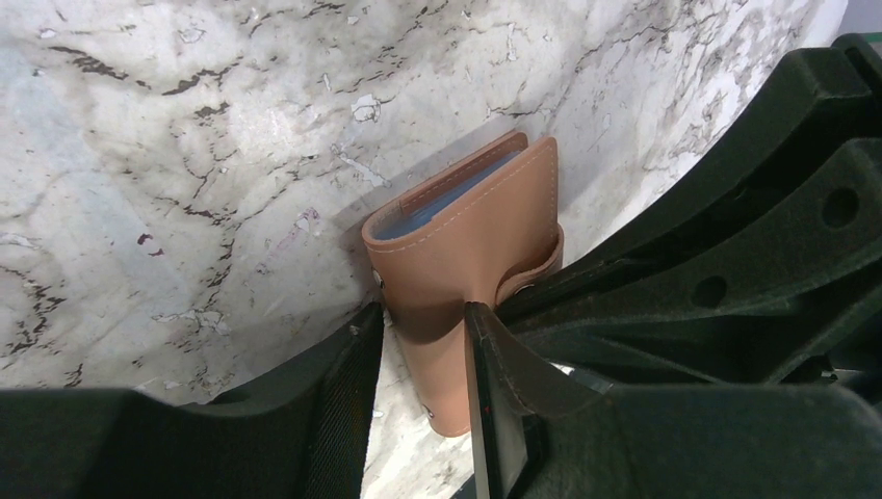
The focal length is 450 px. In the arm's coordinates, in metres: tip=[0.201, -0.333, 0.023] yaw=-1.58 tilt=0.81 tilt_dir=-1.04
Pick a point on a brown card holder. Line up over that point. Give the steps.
Brown card holder: at (485, 248)
Spot straight below the gripper: (423, 311)
Offset right in the picture: about 0.023 m
Offset up in the picture: about 0.017 m
Picture right, in the arm's axes = (cos(yaw), sin(yaw)) = (cos(-1.58), sin(-1.58)) = (-0.009, -1.000)
Picture up, in the arm's axes = (-sin(yaw), cos(yaw)) = (1.000, -0.009)
Move = offset right * picture right + offset up * picture up = 0.023 * (-0.009, -1.000) + 0.017 * (1.000, -0.009) = (0.017, -0.023) m
New position = tip + move = (0.201, -0.333) + (0.017, -0.023) = (0.218, -0.356) m
Length of the move = sqrt(0.017^2 + (-0.023)^2) = 0.029 m
Lined up before the move (within 0.02 m)? 0.029 >= 0.02, so no
